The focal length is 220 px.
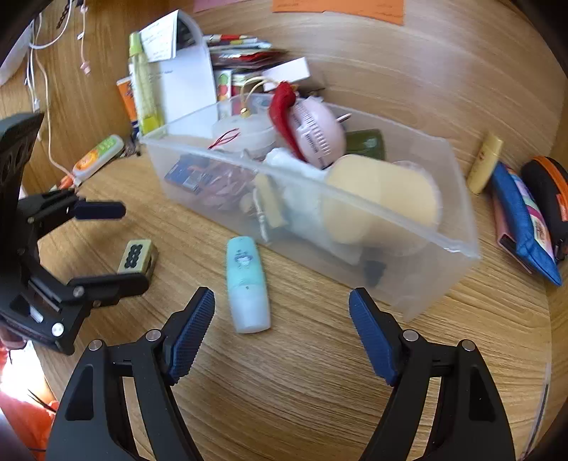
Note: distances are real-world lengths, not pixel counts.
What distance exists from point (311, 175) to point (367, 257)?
0.227ft

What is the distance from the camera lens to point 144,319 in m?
0.125

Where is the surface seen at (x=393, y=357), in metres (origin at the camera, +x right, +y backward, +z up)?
(0.040, -0.061, -0.043)

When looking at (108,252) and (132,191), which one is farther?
(132,191)

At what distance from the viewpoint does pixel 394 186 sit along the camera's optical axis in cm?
10.3

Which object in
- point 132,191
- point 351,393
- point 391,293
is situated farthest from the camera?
point 132,191

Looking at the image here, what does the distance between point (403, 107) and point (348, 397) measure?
0.363m

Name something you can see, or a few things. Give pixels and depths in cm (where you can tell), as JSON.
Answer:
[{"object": "mint-green tube", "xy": [247, 284], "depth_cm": 13.2}, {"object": "orange-trimmed black case", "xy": [547, 192]}, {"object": "blue pouch", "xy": [522, 220]}]

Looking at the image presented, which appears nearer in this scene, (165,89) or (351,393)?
(351,393)

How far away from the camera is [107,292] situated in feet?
0.310

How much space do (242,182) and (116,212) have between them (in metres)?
0.140

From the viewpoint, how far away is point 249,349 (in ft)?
0.387

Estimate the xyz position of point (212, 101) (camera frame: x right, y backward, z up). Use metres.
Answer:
(-0.099, -0.264, 0.193)

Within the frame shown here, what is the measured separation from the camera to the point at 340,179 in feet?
0.408

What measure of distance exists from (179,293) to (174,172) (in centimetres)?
9.9

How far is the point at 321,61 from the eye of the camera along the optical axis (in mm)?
262

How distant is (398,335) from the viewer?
0.230 feet

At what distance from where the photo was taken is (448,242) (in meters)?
0.076
